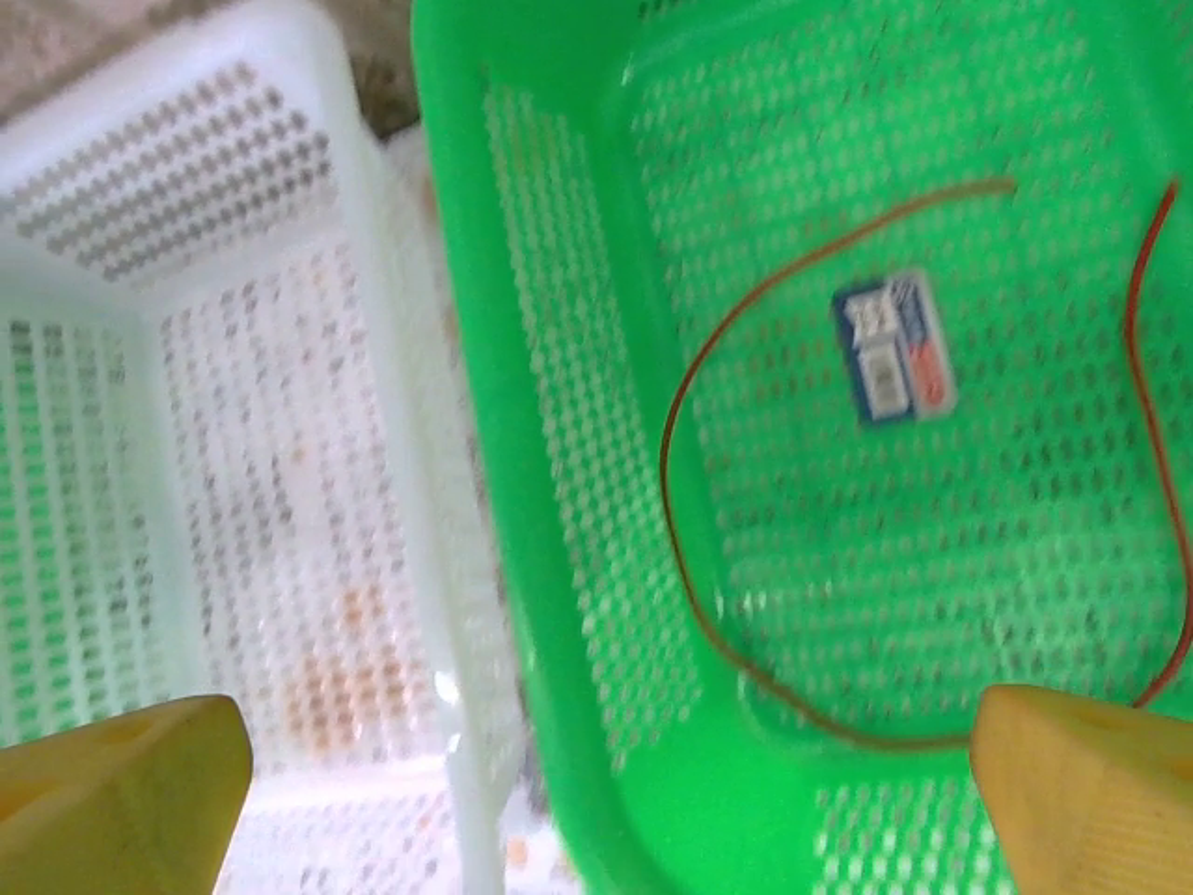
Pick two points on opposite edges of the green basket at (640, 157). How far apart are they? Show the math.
Actual span ≈ 22.4 cm
Opposite edges: (483, 446), (1147, 446)
Apparent span = 1147 - 483 = 664 px
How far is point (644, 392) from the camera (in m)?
0.298
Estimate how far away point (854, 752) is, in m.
0.274
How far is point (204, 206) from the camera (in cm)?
35.2
